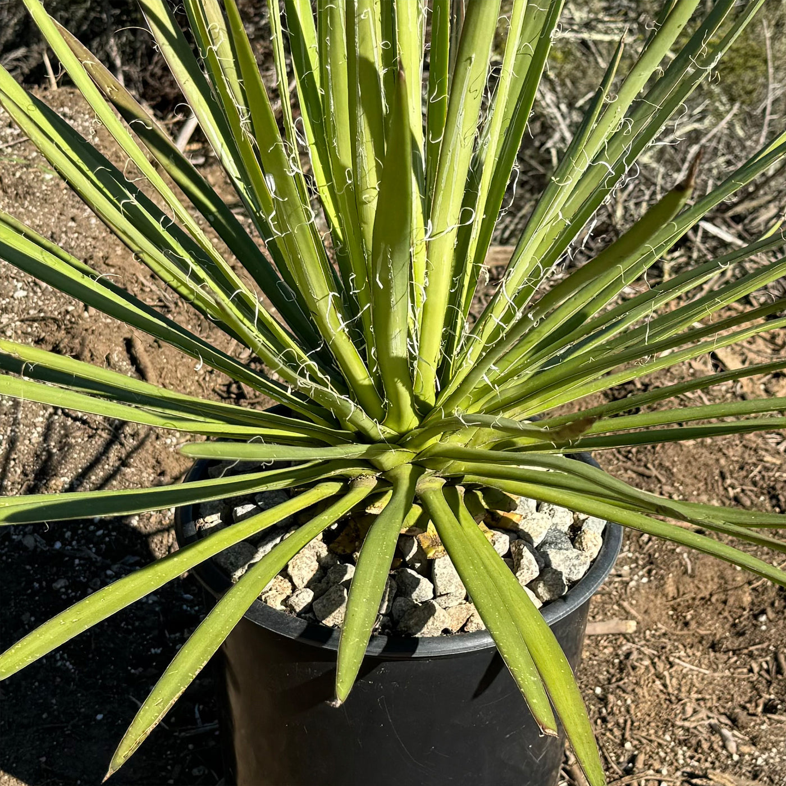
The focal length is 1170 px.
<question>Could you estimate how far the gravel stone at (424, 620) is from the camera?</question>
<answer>67.1 centimetres</answer>
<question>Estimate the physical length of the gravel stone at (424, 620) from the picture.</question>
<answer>2.9 centimetres</answer>
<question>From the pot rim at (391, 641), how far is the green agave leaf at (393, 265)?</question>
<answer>21.3 centimetres</answer>
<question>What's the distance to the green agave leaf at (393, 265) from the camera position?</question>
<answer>57.3 centimetres</answer>
